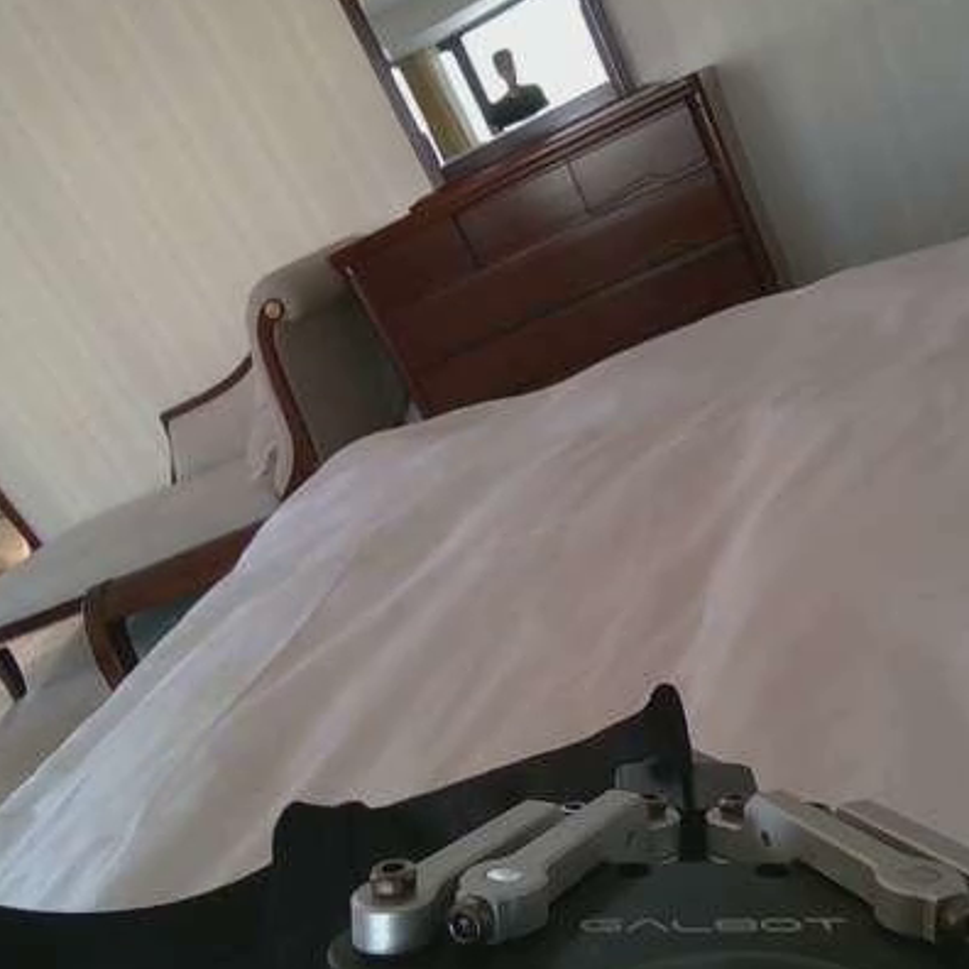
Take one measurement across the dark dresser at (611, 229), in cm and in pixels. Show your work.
Actual size ≈ 112.8 cm
Edges: (378, 329), (738, 176)
Size in the image = √((738 - 378)² + (329 - 176)²) = 391 px
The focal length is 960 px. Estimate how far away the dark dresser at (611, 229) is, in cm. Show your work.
Depth = focal length · actual size / size in the image = 960 · 112.8 / 391 = 277.0 cm
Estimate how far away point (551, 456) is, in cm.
90.9
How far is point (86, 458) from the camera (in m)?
3.794
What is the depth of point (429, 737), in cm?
55.8
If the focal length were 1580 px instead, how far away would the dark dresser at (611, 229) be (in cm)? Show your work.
Depth = focal length · actual size / size in the image = 1580 · 112.8 / 391 = 455.8 cm
